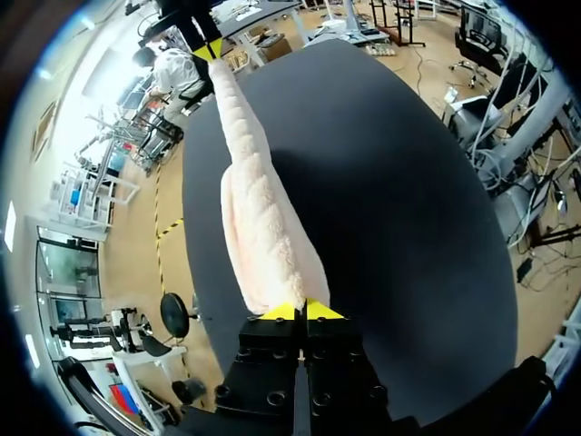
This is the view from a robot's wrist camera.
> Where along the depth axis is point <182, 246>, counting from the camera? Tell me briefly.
Along the camera's viewing axis, point <182, 246> is 1.49 metres out.
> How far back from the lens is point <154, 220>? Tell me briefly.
Looking through the camera, point <154, 220> is about 1.75 metres away.
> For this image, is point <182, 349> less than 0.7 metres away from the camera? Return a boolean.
False
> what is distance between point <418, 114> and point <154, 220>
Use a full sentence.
The vector from point <418, 114> to point <154, 220> has a length of 2.40 metres.
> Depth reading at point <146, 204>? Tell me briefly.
Point <146, 204> sits 1.90 metres from the camera.
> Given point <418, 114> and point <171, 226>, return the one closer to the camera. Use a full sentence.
Of point <418, 114> and point <171, 226>, the camera is closer to point <418, 114>.
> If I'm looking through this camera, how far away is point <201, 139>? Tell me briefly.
From the lens, point <201, 139> is about 0.52 metres away.
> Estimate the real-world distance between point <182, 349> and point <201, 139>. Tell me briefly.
Straight-line distance, point <182, 349> to point <201, 139>: 1.76 metres.
